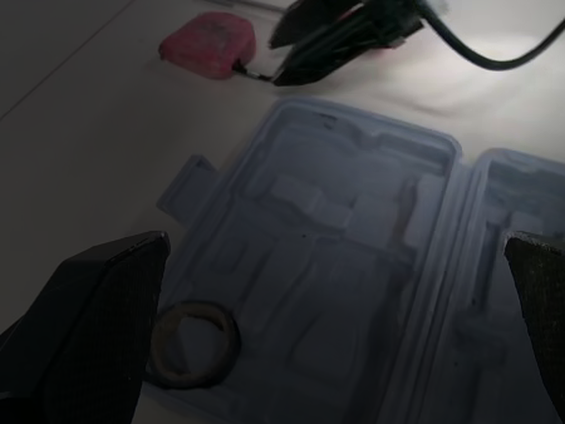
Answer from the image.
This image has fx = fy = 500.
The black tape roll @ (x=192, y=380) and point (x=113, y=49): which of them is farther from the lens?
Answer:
point (x=113, y=49)
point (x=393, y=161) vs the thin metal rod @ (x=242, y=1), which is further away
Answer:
thin metal rod @ (x=242, y=1)
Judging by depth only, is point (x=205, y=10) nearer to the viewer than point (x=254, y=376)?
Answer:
no
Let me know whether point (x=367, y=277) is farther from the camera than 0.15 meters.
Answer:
yes
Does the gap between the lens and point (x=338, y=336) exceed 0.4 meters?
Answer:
no
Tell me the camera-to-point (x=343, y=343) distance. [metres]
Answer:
0.232
